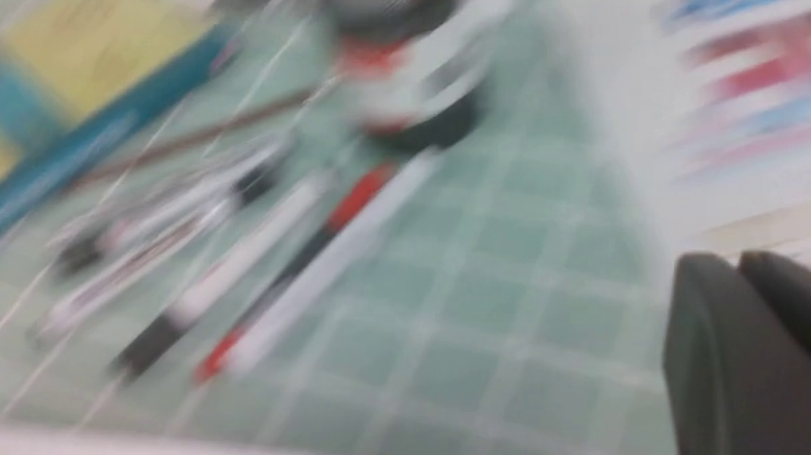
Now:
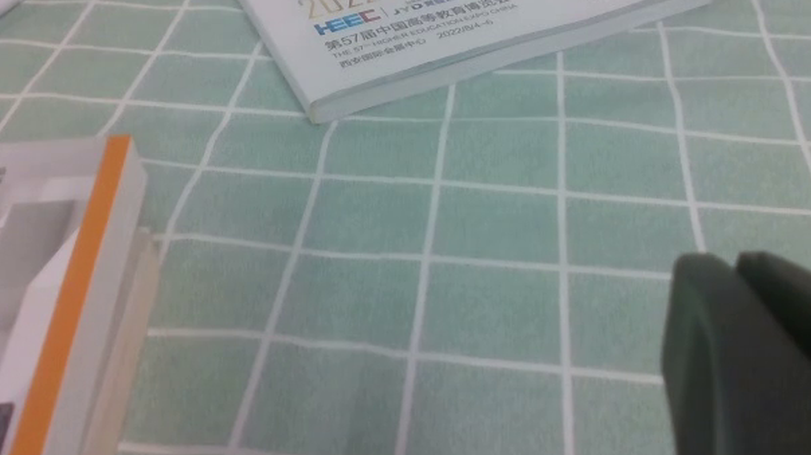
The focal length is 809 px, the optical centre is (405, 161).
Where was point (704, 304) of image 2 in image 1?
on the gripper
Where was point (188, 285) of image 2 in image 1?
out of view
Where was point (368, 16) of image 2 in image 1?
hidden
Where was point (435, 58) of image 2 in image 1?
out of view
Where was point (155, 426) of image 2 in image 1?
out of view
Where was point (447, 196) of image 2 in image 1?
out of view
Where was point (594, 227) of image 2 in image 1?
out of view
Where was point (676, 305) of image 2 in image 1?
on the gripper
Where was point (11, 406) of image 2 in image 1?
out of view
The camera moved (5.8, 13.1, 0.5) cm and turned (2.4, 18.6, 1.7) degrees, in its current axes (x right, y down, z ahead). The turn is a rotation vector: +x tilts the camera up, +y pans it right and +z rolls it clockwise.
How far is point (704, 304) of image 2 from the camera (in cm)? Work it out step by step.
Match in image 1: it moves with the camera, so can't triangulate
Depth ≈ 9.8 cm
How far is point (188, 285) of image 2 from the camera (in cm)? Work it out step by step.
Match in image 1: out of view, so can't triangulate
Depth ≈ 28.5 cm
